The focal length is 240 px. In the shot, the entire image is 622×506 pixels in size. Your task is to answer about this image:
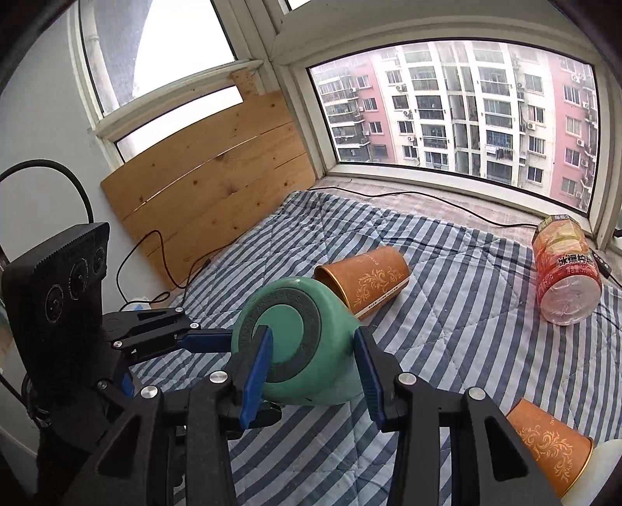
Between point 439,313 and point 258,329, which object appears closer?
point 258,329

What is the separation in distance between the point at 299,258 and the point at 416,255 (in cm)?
17.3

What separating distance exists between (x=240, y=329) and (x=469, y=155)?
490 mm

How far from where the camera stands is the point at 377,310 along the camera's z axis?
0.260 meters

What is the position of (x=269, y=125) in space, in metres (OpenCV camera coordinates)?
(-0.099, -0.341, 0.486)

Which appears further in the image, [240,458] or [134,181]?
[134,181]

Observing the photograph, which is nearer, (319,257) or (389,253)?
(389,253)

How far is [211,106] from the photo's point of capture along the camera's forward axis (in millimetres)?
434

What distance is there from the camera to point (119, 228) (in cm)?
34.7

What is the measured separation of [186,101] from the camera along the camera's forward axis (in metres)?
0.384

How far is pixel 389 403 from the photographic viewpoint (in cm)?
7.0

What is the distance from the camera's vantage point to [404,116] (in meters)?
0.401

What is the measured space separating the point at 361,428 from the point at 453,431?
0.134 metres

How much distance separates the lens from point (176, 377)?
0.263 metres

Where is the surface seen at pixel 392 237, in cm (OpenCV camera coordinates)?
(11.8, -4.8, 33.7)

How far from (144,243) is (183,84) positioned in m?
0.340

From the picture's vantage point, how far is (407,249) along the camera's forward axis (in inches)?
12.17

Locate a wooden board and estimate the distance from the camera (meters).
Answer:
[217, 183], 0.455 meters
